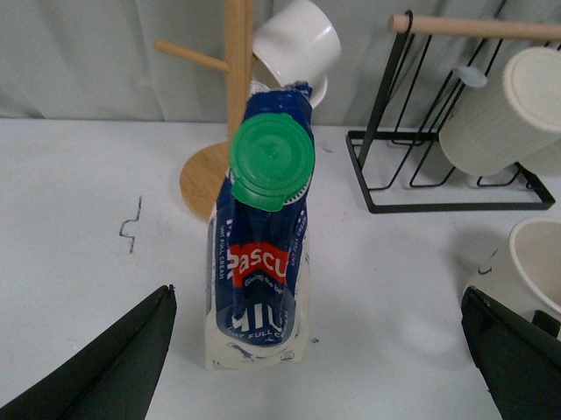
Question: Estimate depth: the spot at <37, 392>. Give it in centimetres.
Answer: 6.2

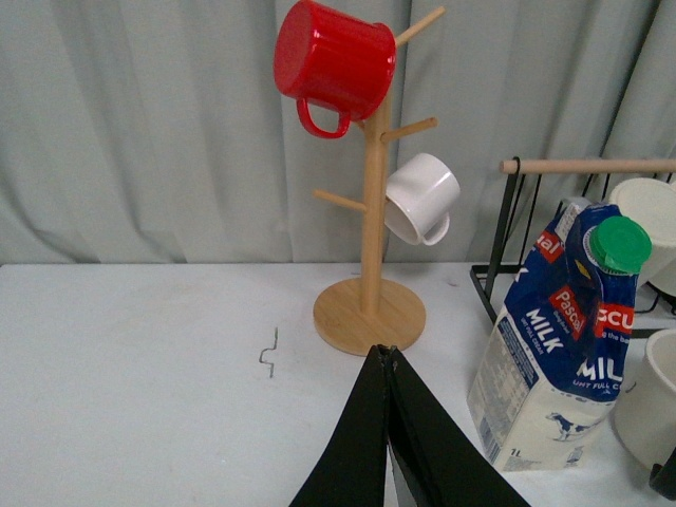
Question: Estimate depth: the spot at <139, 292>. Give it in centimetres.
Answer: 53.0

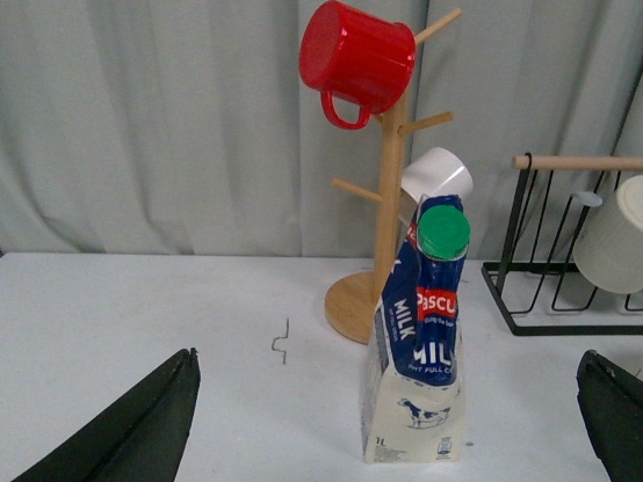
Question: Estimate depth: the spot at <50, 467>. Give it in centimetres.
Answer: 6.7

